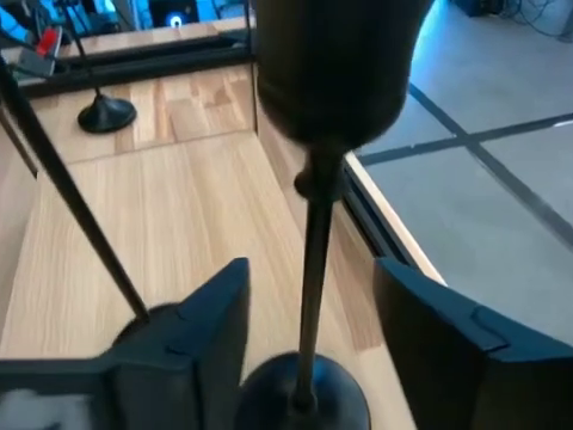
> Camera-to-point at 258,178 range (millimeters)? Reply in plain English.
Seen from the camera, the point at 258,178 lies at a depth of 318 mm.
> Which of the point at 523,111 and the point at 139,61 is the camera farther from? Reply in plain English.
As for the point at 523,111 and the point at 139,61, the farther away is the point at 523,111.
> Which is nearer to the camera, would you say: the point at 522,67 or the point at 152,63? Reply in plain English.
The point at 522,67 and the point at 152,63 differ in depth, and the closer of them is the point at 152,63.
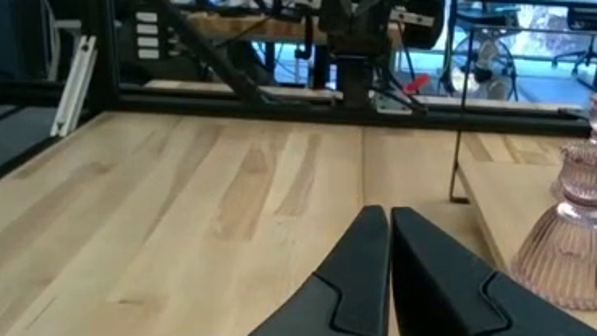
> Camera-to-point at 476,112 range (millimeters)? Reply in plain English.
Seen from the camera, the point at 476,112 lies at a depth of 768 mm.
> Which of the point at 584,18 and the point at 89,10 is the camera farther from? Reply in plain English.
As for the point at 584,18 and the point at 89,10, the farther away is the point at 584,18.
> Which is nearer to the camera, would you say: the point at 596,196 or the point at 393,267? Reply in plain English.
The point at 596,196 and the point at 393,267 differ in depth, and the closer of them is the point at 393,267.
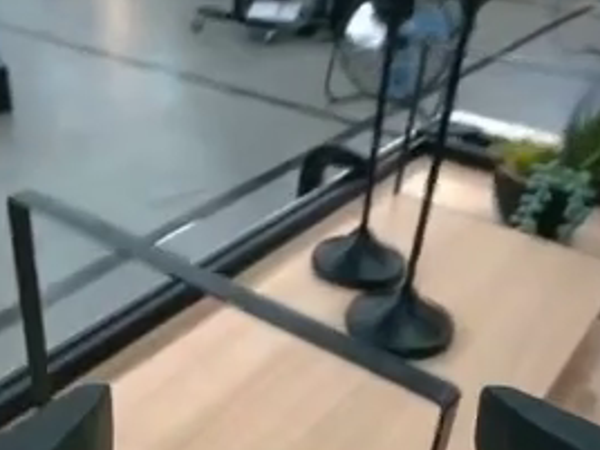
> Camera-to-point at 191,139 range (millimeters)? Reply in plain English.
Seen from the camera, the point at 191,139 lies at a depth of 2612 mm.
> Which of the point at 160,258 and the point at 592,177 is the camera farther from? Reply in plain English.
As for the point at 160,258 and the point at 592,177, the farther away is the point at 592,177.
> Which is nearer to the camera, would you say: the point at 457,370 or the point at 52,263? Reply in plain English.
The point at 457,370 and the point at 52,263 differ in depth, and the closer of them is the point at 457,370.
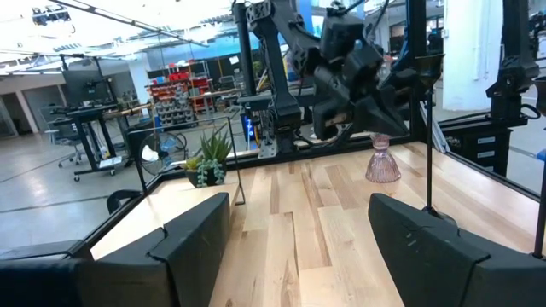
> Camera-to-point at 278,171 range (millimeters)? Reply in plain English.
Seen from the camera, the point at 278,171 lies at a depth of 655 mm.
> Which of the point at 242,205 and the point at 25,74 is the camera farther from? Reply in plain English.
As for the point at 242,205 and the point at 25,74, the farther away is the point at 25,74.
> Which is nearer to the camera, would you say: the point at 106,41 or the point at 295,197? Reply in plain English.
The point at 106,41 and the point at 295,197 differ in depth, and the closer of them is the point at 295,197.
